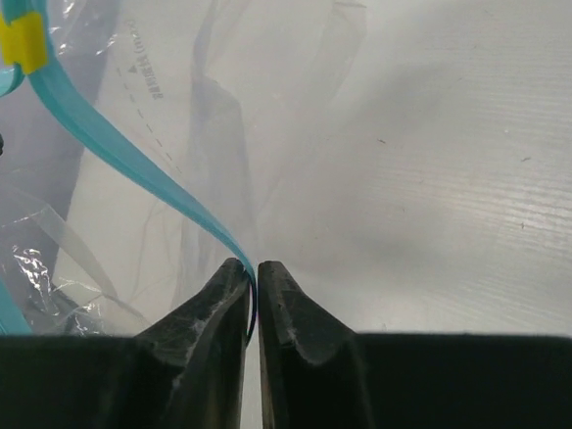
Q1. Estimate the camera's range to the point at [20, 196].
A1. 25.0in.

Q2. Who's closer to the camera, the point at [479, 125] or the point at [67, 291]?
A2. The point at [479, 125].

Q3. Distance between the point at [274, 235] and the point at [162, 66] please
A3. 12.2in.

Q4. If I'm looking through this camera, how far away is the point at [477, 48]?
A4. 12.9in.

Q5. Would you say the point at [274, 235] is behind the point at [162, 71], depth-wise, from the camera's view? Answer yes or no.
A5. No.

